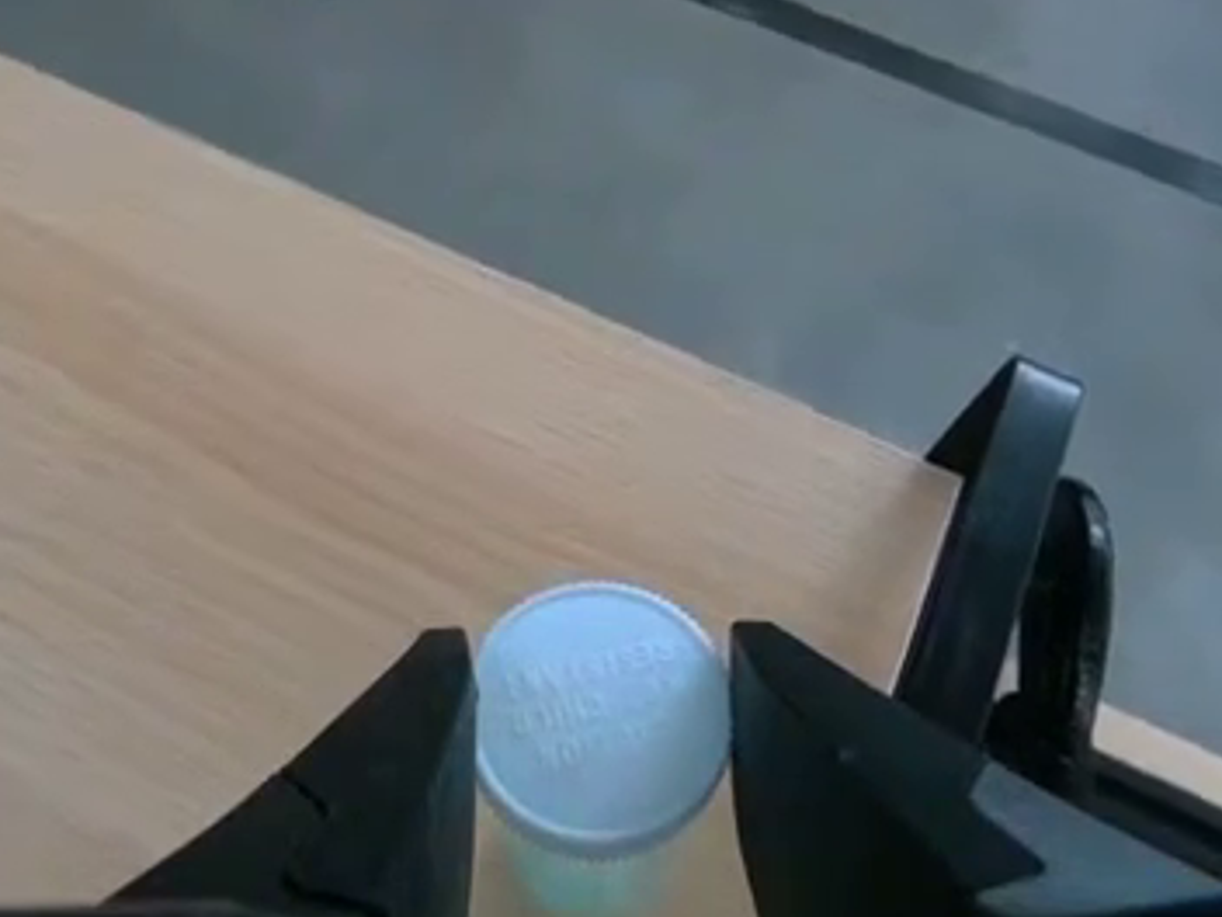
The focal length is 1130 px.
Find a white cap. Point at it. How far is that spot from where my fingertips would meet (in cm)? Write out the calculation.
Where the fingertips would meet: at (613, 671), depth ≈ 10.9 cm
White cap: at (598, 675), depth ≈ 10.3 cm
Ahead = object depth − fingertip depth = 10.3 − 10.9 = -0.6 cm
Right of the fingertips ≈ -0.2 cm
Down from the fingertips ≈ -0.1 cm
Total distance = √(ahead² + right² + down²) = √((-0.6)² + (-0.2)² + (-0.1)²) = 0.6 cm
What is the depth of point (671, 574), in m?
0.187
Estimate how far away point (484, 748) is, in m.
0.100
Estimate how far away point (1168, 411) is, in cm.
140.0
